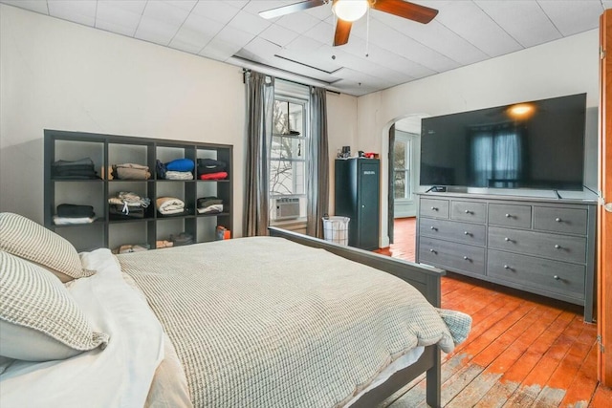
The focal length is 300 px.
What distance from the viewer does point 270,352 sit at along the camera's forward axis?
89 cm

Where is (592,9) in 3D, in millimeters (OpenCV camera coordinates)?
(2368, -1613, 2484)

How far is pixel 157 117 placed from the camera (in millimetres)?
3250

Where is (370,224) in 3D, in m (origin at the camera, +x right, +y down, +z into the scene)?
(1.01, 0.32, 4.72)

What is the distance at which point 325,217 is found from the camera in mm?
4637

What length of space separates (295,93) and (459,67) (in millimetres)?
2195

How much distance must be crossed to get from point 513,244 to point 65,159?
171 inches

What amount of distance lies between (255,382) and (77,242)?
9.44 ft

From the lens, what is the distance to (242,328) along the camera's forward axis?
0.93m

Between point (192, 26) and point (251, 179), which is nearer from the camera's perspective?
point (192, 26)

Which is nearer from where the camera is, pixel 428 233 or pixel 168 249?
pixel 168 249

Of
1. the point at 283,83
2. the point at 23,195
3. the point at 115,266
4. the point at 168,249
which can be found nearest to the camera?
the point at 115,266

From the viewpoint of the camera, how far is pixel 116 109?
9.89 feet

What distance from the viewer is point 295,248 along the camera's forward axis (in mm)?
1939

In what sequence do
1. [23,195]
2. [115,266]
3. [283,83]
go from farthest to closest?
[283,83] > [23,195] > [115,266]

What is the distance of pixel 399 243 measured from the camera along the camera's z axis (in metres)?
5.43

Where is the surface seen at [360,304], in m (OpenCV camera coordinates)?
(0.21, 0.39, 1.17)

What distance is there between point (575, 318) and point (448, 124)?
7.54 feet

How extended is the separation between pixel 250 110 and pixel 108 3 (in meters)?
1.71

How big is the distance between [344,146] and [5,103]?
13.2ft

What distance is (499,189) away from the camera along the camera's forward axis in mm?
3514

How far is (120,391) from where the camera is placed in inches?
26.5
